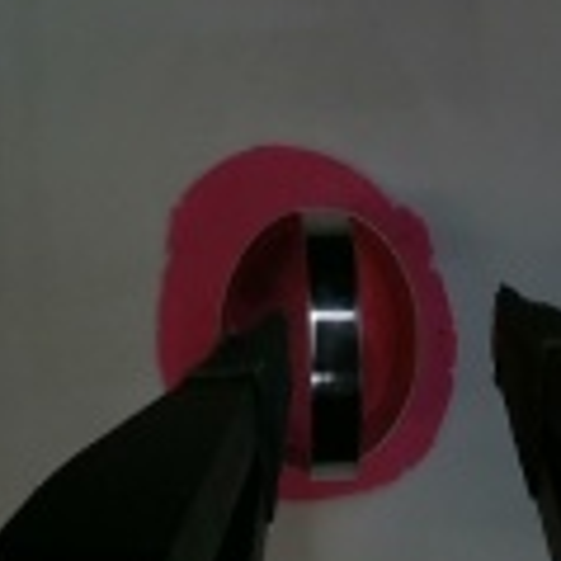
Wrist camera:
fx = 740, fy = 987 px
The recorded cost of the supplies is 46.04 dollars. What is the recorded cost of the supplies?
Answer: 46.04 dollars
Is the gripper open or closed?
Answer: It is open.
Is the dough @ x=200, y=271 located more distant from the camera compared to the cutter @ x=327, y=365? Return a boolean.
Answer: true
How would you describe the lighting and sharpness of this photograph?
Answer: The photograph is dimly lit and somewhat blurry.
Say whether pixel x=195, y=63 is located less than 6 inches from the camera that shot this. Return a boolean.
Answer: false
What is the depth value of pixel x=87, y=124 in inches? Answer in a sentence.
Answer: The photo places pixel x=87, y=124 at a depth of 10.1 inches.
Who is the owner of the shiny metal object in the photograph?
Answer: The photograph cannot show this.
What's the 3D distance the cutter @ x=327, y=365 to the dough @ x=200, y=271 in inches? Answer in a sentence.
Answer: The actual distance between the cutter @ x=327, y=365 and the dough @ x=200, y=271 is close to 3.1 inches.
